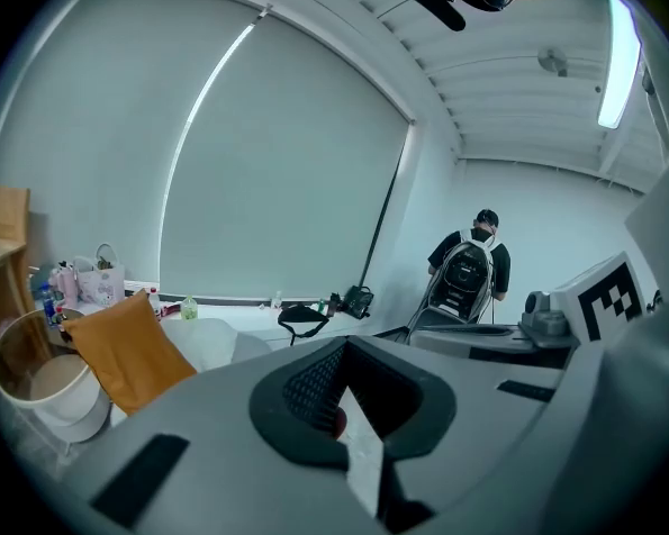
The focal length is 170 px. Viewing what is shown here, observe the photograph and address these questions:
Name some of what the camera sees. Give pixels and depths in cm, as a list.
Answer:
- backpack (471, 270): 78.9 cm

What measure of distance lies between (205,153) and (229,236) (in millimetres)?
527

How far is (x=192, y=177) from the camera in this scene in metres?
0.738

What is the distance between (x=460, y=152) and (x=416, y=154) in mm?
1387

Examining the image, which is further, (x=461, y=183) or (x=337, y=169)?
(x=461, y=183)

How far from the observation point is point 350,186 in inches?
55.27

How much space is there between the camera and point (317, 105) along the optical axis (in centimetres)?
95.6

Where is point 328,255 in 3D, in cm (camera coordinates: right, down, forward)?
(-5.1, -10.6, 152.2)

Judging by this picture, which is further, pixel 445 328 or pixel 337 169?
pixel 337 169

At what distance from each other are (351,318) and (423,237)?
4.513 ft

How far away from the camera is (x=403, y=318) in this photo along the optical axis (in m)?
2.379

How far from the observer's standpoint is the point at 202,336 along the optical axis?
2.394 feet

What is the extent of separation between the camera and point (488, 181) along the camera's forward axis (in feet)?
5.970

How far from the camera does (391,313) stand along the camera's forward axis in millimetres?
2093

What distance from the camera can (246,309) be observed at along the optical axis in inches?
48.94

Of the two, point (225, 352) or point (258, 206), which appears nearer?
point (225, 352)

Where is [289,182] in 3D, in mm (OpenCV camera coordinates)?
(-321, -592, 1092)

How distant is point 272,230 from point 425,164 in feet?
5.903
